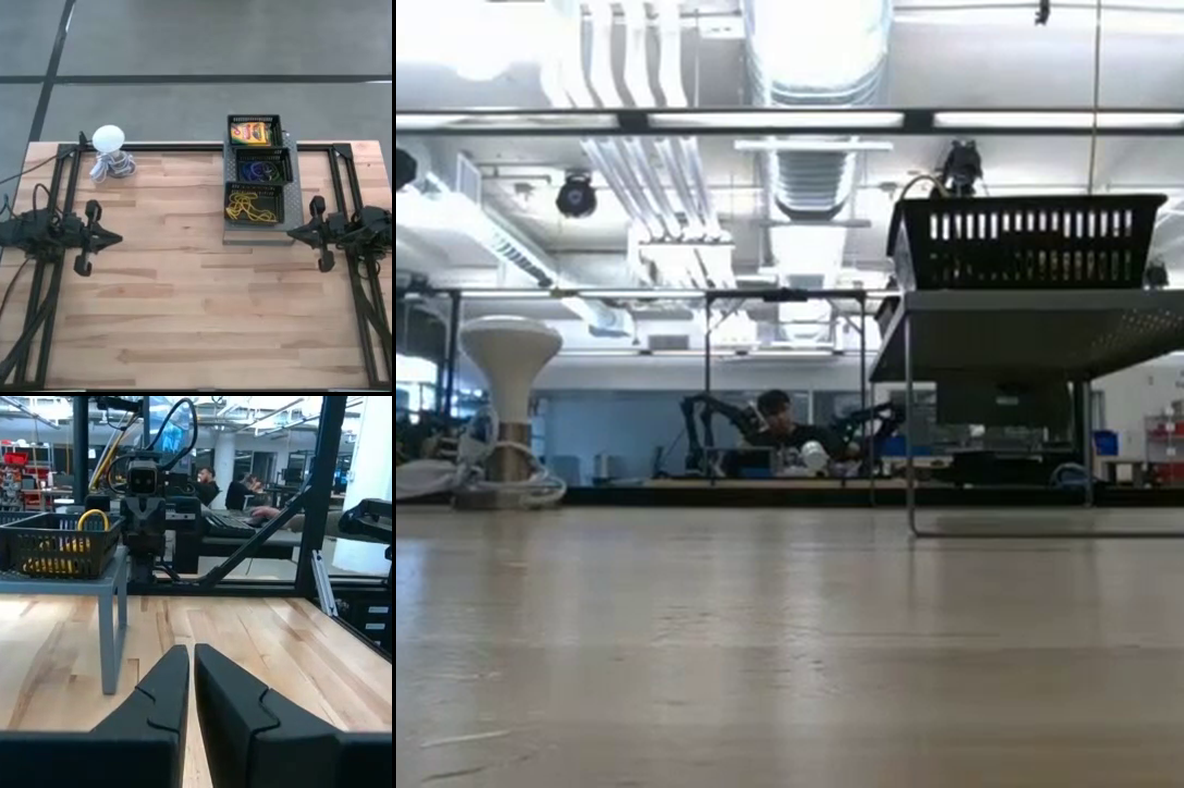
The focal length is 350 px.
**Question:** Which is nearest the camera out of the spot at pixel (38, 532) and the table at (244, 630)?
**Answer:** the spot at pixel (38, 532)

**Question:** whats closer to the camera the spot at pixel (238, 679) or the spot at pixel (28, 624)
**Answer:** the spot at pixel (238, 679)

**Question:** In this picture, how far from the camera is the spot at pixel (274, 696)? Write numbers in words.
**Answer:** three inches

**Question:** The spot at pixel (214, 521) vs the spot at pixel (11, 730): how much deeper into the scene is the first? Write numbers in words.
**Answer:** thirty-three inches

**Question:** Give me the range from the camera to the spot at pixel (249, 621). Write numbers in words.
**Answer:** twenty-six inches

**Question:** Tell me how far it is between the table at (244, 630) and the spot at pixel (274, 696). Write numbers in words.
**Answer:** twenty-two inches

